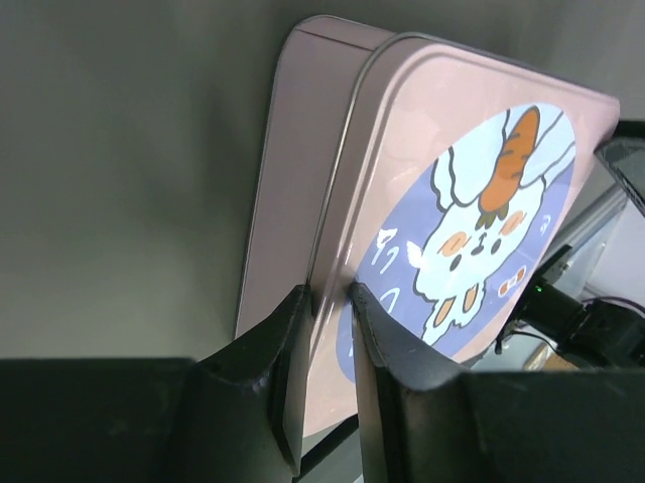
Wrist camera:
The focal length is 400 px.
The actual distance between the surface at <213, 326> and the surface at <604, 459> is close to 18 cm.
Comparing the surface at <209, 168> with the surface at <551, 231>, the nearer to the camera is the surface at <209, 168>.
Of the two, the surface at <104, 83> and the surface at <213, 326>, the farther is the surface at <213, 326>.
